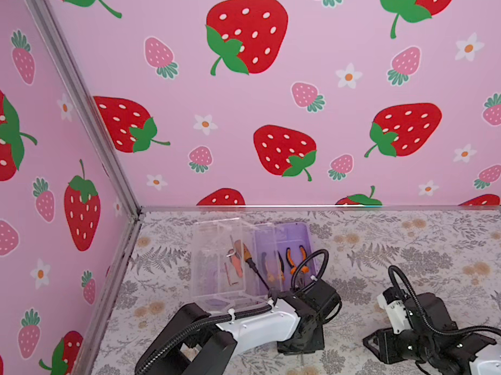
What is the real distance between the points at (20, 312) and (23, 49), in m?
0.527
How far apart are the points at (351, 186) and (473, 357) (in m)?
0.706
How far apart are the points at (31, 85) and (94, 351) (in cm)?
61.1
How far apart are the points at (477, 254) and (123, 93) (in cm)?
103.5
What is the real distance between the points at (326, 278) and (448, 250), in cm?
36.4
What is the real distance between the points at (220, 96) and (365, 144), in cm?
40.9
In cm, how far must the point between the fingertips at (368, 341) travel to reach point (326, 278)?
25.1
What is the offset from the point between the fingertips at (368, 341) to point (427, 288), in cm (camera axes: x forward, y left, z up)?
17.5, -18.5, 9.8
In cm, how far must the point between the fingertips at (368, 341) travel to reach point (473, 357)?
29.1
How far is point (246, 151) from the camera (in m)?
1.122
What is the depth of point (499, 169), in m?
1.177
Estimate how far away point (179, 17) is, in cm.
85.4
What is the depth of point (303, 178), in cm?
119.7
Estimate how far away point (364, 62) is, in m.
0.937
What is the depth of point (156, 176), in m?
1.185
